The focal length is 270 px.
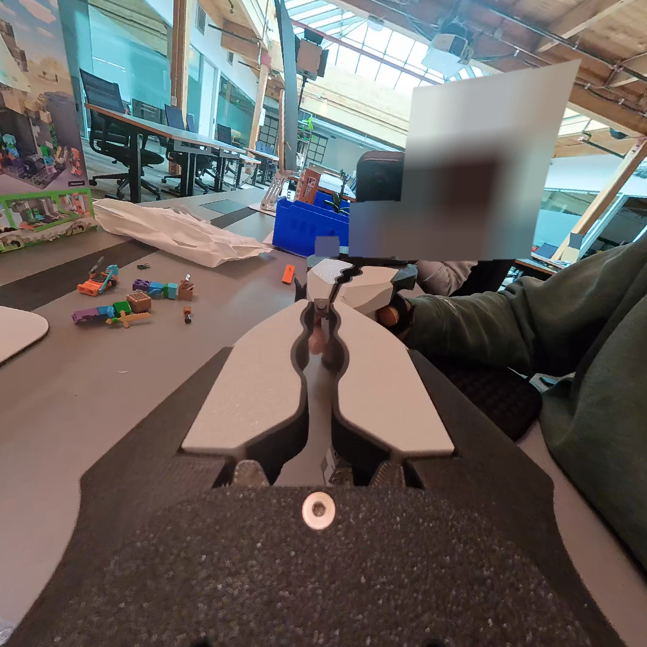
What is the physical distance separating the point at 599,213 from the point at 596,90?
5.783 ft

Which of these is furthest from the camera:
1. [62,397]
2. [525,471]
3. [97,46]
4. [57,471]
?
[97,46]

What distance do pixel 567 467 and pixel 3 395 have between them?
469mm

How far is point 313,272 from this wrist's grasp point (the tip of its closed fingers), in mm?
49

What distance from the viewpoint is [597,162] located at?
16.029ft

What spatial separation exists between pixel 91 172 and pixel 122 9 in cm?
329.9

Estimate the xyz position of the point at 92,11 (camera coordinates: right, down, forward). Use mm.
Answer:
(-3445, -4658, 4054)

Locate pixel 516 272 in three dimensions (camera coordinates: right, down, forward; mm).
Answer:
(1988, -530, 2797)

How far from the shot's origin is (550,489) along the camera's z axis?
0.196 meters

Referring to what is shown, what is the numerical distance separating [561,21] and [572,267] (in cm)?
540.3

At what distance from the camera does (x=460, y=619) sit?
3.8cm

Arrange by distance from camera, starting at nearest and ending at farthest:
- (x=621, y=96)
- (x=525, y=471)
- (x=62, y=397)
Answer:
1. (x=525, y=471)
2. (x=62, y=397)
3. (x=621, y=96)

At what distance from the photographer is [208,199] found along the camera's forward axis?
932 millimetres

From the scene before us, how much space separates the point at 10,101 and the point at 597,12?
515.8 centimetres

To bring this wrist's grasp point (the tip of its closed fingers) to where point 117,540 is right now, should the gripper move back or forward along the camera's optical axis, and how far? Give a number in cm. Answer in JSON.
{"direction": "back", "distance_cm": 9.6}

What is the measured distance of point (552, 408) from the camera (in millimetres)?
349

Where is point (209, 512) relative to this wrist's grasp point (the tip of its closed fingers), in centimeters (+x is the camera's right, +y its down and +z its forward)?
(-1.9, 4.3, -9.5)

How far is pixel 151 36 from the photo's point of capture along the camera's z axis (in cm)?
461.4

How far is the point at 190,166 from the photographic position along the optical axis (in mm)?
3533

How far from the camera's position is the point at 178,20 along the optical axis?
3.820 m

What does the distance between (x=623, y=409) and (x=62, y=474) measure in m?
0.423

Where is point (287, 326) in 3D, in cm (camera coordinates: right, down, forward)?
(-1.4, 0.1, 10.6)

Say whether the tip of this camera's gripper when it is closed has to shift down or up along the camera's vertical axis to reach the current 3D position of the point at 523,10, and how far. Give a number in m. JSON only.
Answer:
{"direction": "up", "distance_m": 3.999}

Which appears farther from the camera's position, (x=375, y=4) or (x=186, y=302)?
(x=375, y=4)

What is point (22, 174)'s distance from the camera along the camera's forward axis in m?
0.308

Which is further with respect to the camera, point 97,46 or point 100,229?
point 97,46

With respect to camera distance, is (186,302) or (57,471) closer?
(57,471)
